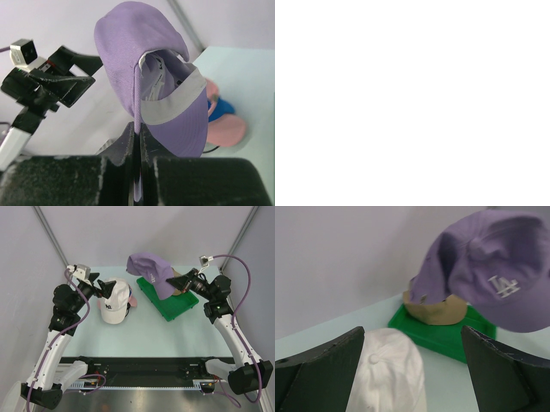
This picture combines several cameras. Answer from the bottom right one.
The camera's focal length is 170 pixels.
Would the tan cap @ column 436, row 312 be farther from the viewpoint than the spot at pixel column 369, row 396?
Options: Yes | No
Yes
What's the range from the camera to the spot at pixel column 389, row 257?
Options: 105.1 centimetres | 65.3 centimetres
65.3 centimetres
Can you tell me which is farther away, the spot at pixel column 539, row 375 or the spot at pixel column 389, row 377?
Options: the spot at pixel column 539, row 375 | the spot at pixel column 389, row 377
the spot at pixel column 389, row 377
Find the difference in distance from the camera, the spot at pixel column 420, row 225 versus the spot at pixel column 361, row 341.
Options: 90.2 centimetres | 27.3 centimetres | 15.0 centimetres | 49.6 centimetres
49.6 centimetres
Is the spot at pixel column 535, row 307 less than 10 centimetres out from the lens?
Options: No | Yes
No
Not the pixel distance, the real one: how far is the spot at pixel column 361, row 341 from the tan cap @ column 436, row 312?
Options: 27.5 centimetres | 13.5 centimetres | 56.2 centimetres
56.2 centimetres
